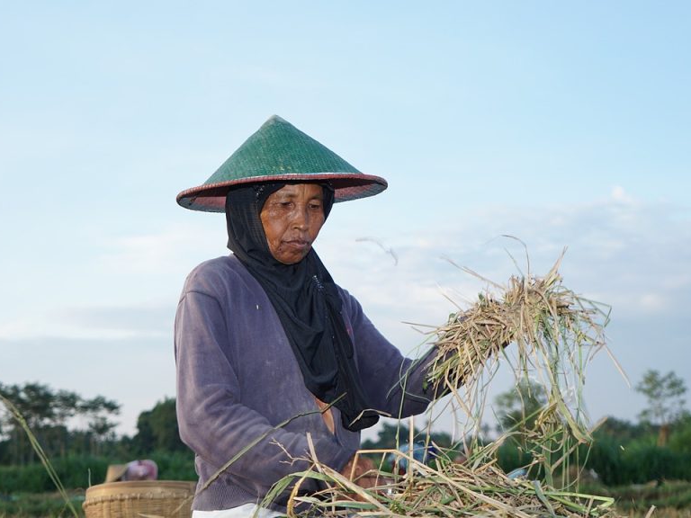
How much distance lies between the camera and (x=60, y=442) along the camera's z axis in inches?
789

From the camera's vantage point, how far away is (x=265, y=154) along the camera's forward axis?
369 cm

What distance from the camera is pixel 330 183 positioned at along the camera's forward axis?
13.1 feet

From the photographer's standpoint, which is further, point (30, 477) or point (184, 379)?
point (30, 477)

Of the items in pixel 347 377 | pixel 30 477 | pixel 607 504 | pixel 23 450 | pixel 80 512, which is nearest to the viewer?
pixel 607 504

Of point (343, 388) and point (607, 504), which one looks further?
point (343, 388)

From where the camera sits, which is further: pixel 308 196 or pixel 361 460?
pixel 308 196

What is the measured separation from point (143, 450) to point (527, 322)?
547 inches

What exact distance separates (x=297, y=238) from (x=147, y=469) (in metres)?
3.06

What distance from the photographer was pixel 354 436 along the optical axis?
3703 millimetres

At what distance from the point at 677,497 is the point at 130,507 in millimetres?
5956

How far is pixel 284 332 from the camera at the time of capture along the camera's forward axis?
3.57 m

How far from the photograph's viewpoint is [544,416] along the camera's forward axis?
307 centimetres

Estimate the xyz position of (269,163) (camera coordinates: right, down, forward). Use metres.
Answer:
(-0.29, -0.37, 3.63)

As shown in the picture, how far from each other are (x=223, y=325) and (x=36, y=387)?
20215mm

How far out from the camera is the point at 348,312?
4.03m

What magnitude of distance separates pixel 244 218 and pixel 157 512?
6.43 feet

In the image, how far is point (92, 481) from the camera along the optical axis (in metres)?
11.7

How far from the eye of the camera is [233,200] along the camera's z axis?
3.70 m

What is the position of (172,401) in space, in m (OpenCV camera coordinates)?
(-3.19, 2.63, 17.51)

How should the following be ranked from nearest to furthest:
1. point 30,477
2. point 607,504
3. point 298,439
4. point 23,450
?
point 607,504, point 298,439, point 30,477, point 23,450

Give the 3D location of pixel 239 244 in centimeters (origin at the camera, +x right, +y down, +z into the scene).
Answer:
(-41, -6, 369)

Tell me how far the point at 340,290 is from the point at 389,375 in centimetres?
42
